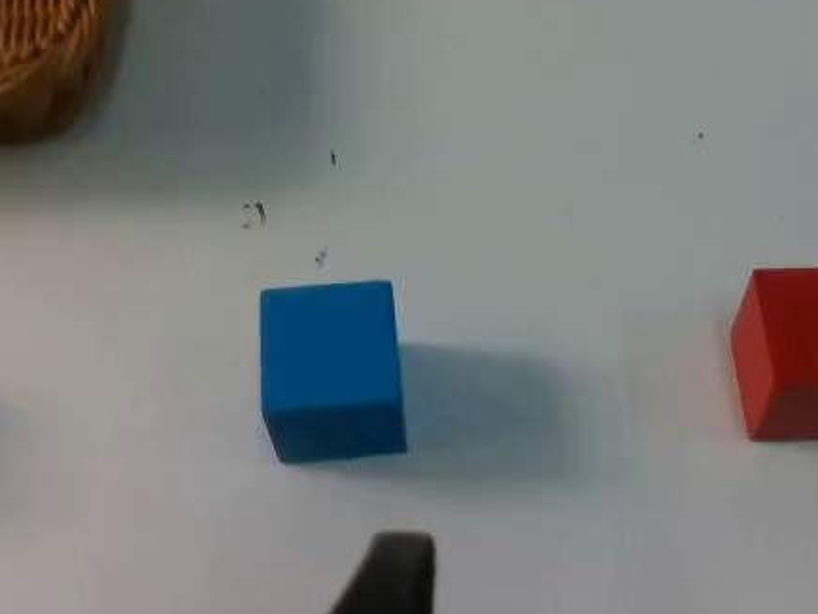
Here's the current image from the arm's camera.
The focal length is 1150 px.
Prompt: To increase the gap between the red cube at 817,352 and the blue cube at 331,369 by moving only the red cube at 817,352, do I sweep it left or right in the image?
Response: right

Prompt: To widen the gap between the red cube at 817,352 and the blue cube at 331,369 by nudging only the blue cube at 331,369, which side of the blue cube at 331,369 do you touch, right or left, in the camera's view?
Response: right

